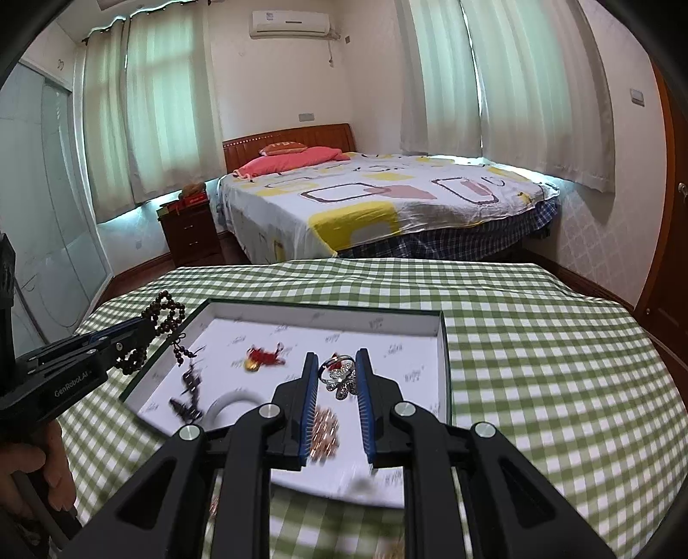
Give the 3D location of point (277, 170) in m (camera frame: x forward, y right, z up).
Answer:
(1.850, -0.441, 0.975)

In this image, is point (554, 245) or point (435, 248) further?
point (554, 245)

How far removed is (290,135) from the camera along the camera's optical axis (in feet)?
7.360

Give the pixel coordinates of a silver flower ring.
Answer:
(339, 379)

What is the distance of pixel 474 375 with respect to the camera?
0.786ft

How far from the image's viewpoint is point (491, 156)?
1.267 metres

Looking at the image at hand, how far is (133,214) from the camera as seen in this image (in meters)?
1.830

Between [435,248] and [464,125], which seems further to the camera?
[464,125]

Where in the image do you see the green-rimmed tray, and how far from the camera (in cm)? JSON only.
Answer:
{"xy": [445, 366], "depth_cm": 22.3}

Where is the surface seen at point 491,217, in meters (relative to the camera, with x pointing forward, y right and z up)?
(0.772, 0.544, 0.271)

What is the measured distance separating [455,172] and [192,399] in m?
1.298

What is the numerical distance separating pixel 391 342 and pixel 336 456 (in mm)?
147

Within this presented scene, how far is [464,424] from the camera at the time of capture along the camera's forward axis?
7.69 inches

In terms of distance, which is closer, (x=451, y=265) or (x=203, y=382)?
(x=203, y=382)

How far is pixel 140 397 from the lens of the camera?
236 millimetres

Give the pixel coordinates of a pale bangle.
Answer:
[227,402]

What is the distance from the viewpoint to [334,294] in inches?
15.16

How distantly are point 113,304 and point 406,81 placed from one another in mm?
2238

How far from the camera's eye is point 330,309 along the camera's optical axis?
319 millimetres

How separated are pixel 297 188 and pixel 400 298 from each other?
27.07 inches
